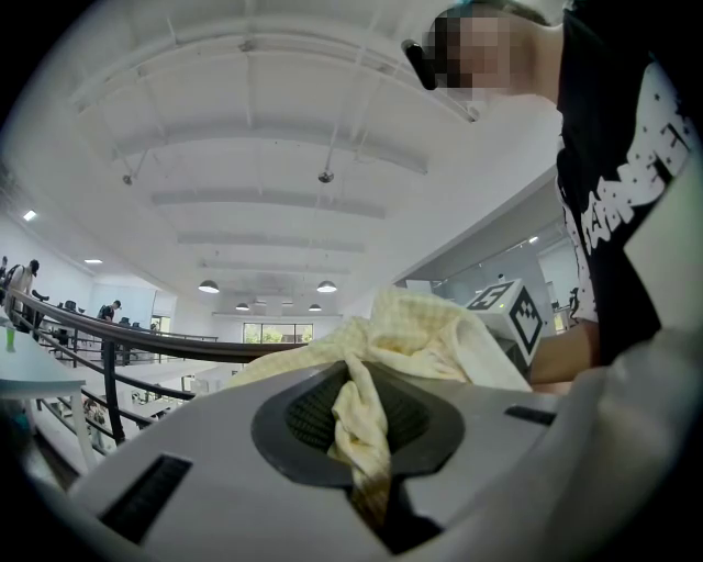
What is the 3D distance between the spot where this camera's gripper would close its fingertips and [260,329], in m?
6.891

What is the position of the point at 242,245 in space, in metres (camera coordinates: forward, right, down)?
(4.221, -3.097, -1.077)

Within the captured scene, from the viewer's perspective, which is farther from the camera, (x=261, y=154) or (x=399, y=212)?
(x=399, y=212)

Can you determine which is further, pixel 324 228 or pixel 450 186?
pixel 324 228

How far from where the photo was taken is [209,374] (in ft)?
18.701

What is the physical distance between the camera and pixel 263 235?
13.978 ft

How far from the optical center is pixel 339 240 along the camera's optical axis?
484.7 cm

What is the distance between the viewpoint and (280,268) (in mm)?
5459

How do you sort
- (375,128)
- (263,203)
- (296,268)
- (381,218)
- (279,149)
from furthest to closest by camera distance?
(296,268), (381,218), (263,203), (279,149), (375,128)

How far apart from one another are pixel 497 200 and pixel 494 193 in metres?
0.092

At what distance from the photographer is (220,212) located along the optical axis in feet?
10.391

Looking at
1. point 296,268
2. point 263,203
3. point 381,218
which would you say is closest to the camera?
point 263,203

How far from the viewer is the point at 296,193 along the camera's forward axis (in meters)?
3.155

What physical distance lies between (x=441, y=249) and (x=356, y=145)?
2.113 meters

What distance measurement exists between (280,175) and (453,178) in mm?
2942

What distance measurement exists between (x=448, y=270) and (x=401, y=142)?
3.462 metres

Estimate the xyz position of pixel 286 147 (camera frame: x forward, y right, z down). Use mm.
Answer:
(2059, -993, -2095)

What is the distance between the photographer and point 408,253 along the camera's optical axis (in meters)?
3.170

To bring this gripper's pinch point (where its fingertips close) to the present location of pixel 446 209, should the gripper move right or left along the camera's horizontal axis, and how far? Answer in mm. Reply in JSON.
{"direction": "right", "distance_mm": 1450}

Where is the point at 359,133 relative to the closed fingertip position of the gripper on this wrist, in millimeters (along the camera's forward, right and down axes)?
(1887, 130, -2300)

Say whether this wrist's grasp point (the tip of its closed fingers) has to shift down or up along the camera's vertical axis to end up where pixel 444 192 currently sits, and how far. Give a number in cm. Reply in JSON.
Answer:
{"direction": "up", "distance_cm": 146.7}

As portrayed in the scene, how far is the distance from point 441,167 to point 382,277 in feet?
8.839

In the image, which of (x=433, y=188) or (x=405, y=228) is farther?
(x=405, y=228)

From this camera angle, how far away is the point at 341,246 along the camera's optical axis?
495.2cm

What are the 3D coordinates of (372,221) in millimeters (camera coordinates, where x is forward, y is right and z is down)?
(4123, 578, -1595)

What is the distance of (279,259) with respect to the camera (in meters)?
5.199

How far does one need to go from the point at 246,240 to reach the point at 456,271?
19.106 ft
